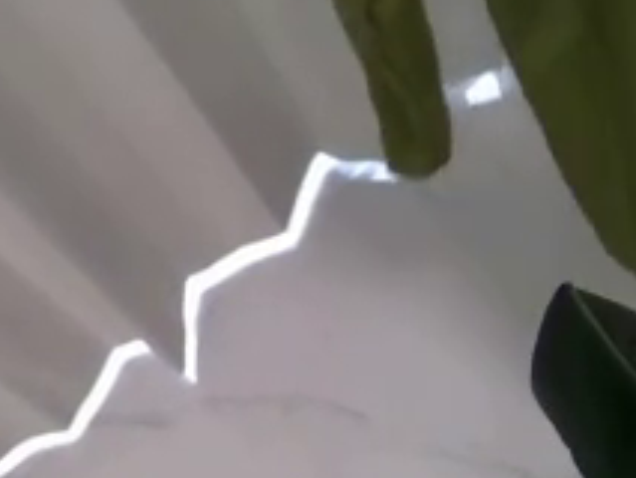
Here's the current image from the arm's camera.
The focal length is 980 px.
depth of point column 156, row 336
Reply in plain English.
About 1.34m.

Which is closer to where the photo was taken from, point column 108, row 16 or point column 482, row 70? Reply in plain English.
Point column 108, row 16.

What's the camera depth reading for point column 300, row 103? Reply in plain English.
Looks like 1.31m.

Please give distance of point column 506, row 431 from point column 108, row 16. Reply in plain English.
Straight line: 0.63m.

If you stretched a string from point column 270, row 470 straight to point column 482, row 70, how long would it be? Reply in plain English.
It comes to 0.61m.

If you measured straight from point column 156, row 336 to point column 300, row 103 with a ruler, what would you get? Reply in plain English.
0.37m

